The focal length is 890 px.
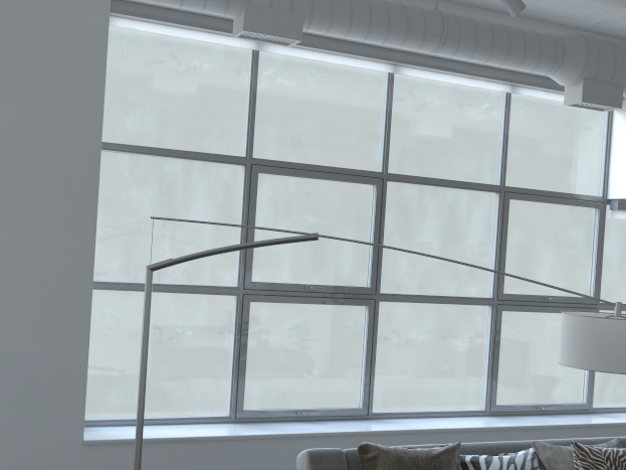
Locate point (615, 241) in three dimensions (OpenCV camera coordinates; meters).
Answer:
(9.30, 0.18, 26.87)

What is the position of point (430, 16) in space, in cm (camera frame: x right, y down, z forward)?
(61, -113, 463)

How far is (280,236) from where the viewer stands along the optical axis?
2133 centimetres

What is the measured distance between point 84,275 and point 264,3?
1.65 m

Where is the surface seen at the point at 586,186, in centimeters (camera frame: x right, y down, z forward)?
(816, -145, 2619)

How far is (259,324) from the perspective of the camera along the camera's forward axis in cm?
2060

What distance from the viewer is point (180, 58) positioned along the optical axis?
771 inches

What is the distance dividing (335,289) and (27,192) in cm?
192

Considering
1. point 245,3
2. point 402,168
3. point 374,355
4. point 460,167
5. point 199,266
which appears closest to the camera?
point 245,3

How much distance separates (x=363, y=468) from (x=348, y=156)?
19.1 meters

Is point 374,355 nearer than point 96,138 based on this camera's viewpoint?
No

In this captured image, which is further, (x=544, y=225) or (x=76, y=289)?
(x=544, y=225)

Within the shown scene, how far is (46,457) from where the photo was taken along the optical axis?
4.60 meters

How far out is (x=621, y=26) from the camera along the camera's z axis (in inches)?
225

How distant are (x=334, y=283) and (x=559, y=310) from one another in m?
16.2

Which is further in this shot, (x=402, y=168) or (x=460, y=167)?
(x=460, y=167)

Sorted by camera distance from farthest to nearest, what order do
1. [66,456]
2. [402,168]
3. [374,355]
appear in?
[402,168] → [374,355] → [66,456]

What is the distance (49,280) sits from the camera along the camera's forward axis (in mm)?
4600

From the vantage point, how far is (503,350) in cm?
2521

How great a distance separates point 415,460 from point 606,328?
55.9 inches

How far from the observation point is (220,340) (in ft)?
66.1

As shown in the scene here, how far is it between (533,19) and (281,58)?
641 inches

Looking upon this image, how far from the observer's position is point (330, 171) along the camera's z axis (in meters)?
5.54
